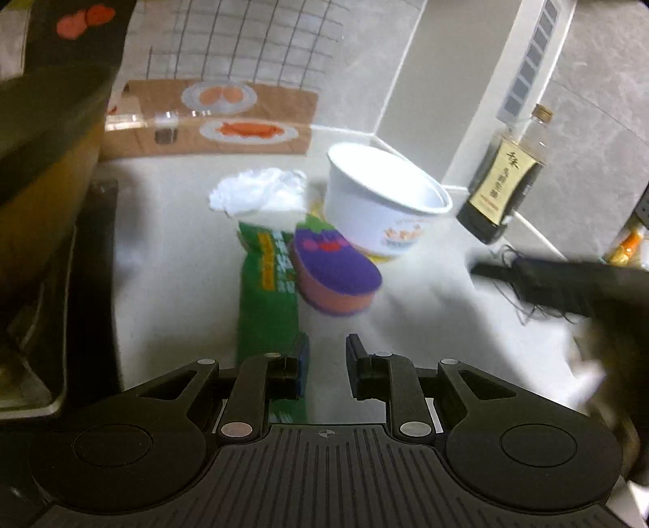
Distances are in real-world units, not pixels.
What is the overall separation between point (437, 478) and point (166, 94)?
0.479 meters

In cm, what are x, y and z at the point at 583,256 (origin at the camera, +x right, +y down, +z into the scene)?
(48.8, -2.5, 41.8)

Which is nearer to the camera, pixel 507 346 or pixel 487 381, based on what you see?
pixel 487 381

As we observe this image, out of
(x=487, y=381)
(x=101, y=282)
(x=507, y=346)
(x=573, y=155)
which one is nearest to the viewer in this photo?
(x=487, y=381)

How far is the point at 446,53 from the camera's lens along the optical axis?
39.1 cm

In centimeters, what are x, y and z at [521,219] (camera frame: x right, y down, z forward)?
(39.8, -10.1, 51.5)

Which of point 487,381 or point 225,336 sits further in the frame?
point 225,336

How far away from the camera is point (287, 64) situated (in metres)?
0.395

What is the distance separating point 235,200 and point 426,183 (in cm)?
23.1

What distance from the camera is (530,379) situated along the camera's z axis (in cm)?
27.8

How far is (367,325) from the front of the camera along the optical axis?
0.896 ft

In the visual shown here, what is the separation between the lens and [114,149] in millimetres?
336

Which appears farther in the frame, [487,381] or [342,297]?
[342,297]

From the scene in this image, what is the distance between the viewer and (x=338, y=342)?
249mm

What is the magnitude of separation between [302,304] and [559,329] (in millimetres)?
419

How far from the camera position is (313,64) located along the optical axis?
412 millimetres

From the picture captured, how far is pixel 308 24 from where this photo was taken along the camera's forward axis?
1.162 ft

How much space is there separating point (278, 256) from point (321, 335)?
0.079 m

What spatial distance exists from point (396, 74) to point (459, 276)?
0.401m

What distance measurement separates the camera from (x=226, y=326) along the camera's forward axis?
0.746 ft

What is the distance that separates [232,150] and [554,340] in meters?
0.578

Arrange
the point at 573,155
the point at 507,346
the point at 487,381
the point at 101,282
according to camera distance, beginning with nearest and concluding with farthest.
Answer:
the point at 487,381
the point at 101,282
the point at 507,346
the point at 573,155

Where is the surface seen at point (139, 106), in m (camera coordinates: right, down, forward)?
(-0.263, -0.231, 0.326)
